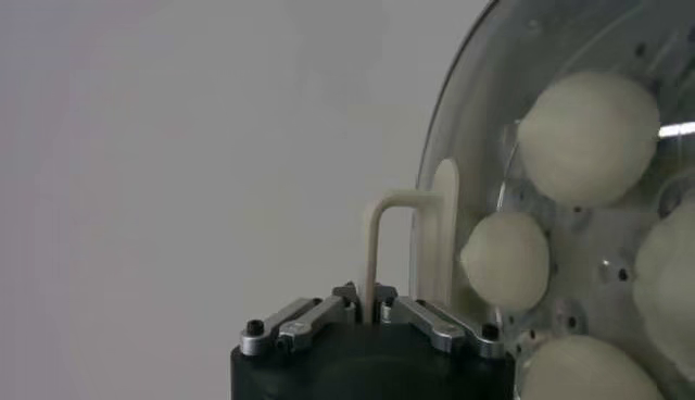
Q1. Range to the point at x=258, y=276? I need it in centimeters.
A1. 48.0 cm.

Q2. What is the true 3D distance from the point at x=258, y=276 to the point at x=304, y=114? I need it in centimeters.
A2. 22.6 cm.

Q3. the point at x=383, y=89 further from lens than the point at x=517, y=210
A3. Yes.

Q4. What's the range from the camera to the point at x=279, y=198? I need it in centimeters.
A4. 48.2 cm.

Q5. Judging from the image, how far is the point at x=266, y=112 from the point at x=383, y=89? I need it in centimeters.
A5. 16.3 cm.

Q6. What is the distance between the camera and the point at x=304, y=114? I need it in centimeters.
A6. 48.3 cm.

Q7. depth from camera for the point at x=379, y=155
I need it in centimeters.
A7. 49.3 cm.

